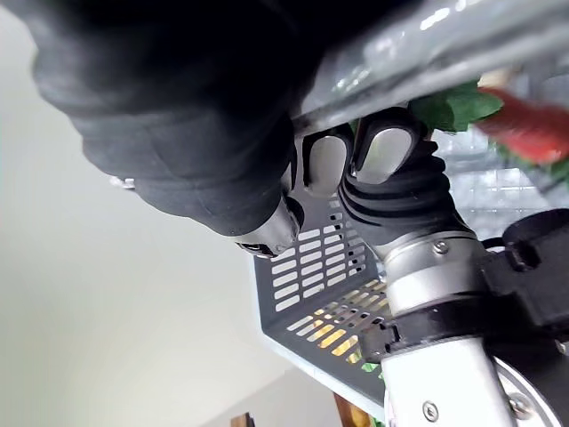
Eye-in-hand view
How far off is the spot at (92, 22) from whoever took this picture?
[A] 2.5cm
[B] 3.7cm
B

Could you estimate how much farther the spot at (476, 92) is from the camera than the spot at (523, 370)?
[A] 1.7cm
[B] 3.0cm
B

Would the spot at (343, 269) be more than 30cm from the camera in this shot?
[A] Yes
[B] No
A

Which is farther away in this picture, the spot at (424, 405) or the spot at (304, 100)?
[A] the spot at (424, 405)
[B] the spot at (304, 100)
A

